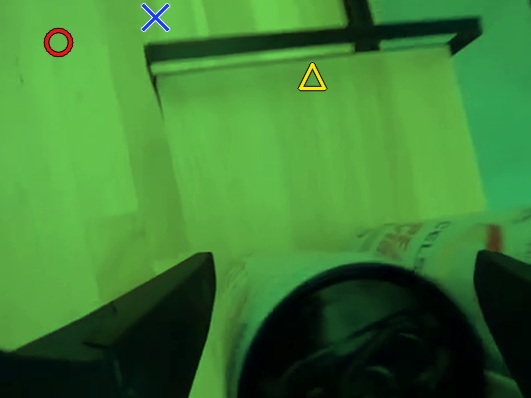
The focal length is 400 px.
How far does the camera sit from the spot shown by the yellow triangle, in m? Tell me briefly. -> Estimated at 0.250m.
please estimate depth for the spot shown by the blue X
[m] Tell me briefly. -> Its depth is about 0.390m.
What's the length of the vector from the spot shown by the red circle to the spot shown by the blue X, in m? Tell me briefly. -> I'd say 0.088m.
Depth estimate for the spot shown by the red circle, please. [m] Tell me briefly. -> I'd estimate 0.374m.
